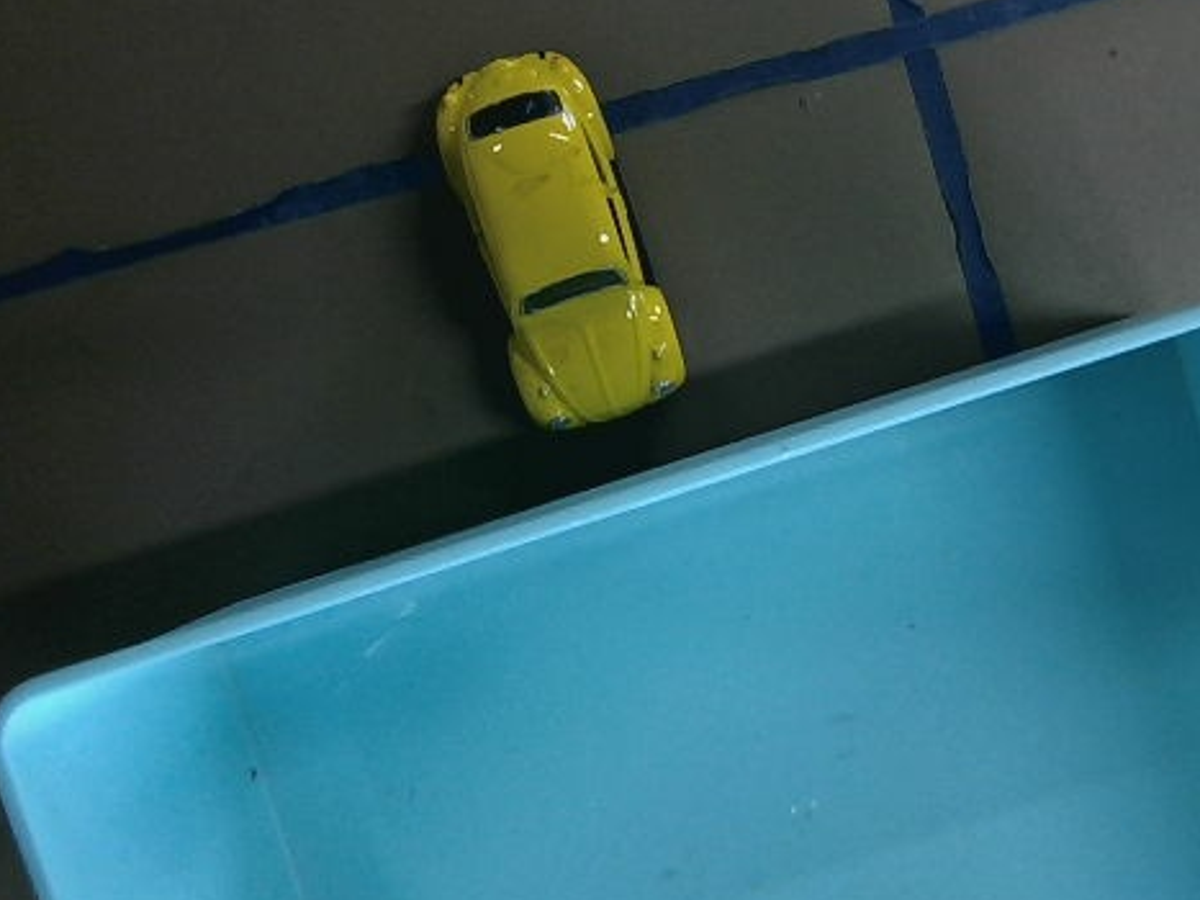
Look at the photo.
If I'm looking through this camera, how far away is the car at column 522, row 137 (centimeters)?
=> 31.6 cm
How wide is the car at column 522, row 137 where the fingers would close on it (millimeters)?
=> 40 mm
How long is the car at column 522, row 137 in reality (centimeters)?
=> 10.5 cm
